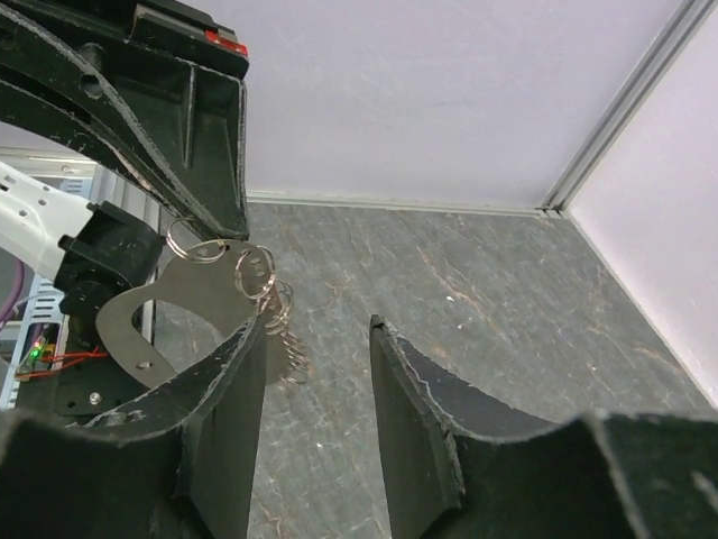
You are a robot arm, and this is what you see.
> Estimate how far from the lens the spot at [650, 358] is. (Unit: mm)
701 mm.
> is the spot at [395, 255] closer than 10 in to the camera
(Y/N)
N.
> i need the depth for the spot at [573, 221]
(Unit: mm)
912 mm.
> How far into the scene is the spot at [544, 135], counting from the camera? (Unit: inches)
33 in.
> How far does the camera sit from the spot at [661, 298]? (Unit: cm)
77 cm.
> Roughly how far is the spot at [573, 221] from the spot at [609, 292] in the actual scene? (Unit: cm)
18 cm.
